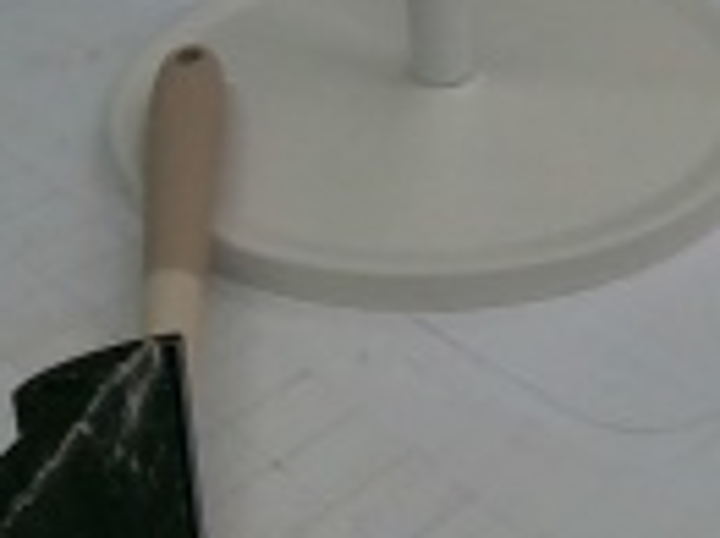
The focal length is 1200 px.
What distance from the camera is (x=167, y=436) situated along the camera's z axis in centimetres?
9.7

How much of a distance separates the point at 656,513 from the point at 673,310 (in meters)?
0.069

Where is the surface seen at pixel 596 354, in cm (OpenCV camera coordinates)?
(5.9, 2.1, 29.1)

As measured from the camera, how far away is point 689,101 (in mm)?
361

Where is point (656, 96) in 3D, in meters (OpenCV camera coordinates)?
(0.093, -0.053, 0.365)

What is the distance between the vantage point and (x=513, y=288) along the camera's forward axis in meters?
0.307

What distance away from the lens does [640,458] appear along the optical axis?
10.29 inches

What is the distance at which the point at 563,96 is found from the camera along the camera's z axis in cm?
37.0

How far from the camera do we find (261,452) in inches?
10.86

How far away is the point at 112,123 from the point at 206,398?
12.1 cm

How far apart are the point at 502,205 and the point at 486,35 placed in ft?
0.335

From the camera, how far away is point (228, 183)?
1.143ft

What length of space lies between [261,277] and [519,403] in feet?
0.269

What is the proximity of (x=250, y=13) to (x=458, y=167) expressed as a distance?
12.8cm

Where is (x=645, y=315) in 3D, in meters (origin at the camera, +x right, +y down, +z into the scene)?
(0.074, 0.012, 0.300)

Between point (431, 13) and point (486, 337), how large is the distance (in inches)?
4.57

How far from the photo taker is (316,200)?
13.29 inches

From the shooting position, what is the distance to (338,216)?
0.330 metres
